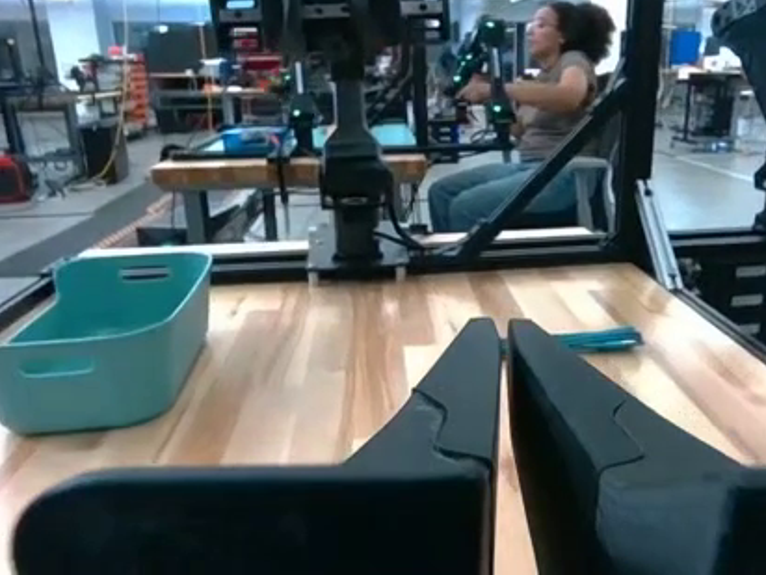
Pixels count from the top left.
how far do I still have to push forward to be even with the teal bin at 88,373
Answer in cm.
26.6

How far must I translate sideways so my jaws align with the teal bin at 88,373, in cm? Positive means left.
27.3

